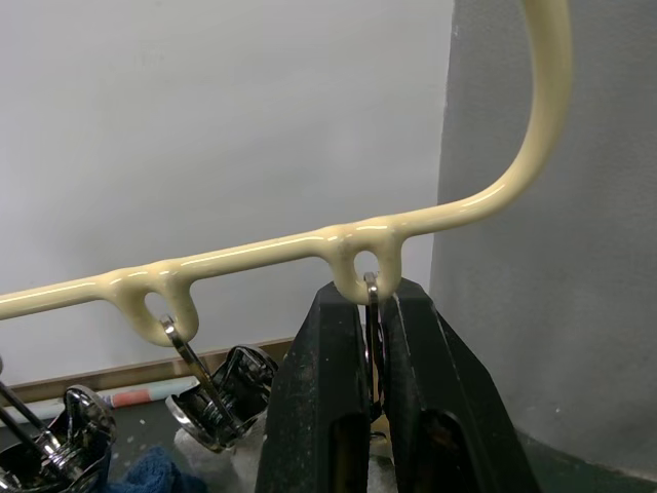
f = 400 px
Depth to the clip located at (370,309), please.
roughly 0.083 meters

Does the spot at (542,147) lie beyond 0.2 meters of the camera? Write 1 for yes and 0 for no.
0

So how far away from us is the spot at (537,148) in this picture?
roughly 0.073 meters

